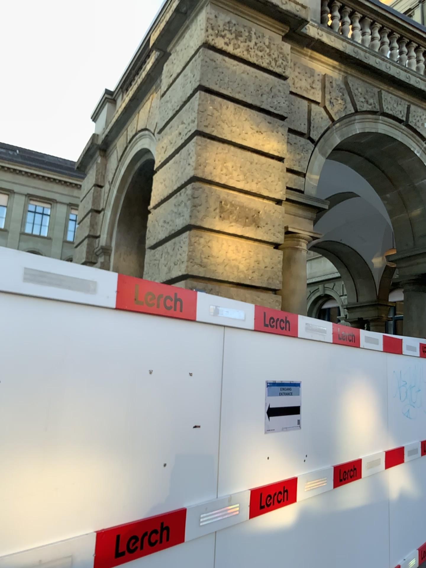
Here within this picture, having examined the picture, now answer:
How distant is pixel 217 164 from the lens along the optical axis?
16.3 ft

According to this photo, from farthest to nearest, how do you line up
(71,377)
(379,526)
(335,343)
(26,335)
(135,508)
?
(379,526), (335,343), (135,508), (71,377), (26,335)

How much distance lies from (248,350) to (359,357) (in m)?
1.49

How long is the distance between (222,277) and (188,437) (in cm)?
265

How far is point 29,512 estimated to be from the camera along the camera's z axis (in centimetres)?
162

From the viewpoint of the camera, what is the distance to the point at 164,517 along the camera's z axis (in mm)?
2068

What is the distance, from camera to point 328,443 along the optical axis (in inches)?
130

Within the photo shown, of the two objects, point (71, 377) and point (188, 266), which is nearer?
point (71, 377)

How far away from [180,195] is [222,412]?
2.99m

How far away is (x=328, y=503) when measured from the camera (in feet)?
10.6

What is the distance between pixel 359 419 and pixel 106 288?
8.50 ft

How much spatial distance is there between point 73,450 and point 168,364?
579 millimetres

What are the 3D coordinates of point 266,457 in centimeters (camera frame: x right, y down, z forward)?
(31, 102, 271)

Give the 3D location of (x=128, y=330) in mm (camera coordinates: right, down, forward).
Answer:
(-353, 223, 2018)

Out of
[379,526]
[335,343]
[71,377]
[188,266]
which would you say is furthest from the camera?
[188,266]

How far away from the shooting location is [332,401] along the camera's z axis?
3.38m

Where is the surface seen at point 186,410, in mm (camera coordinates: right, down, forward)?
(-121, 626, 2252)

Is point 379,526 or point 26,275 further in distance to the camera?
point 379,526

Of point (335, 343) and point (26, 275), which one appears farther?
point (335, 343)

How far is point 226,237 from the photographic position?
4.88 m

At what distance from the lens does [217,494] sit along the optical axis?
237 centimetres

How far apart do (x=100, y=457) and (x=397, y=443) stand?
3316 mm

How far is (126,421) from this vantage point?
197 centimetres
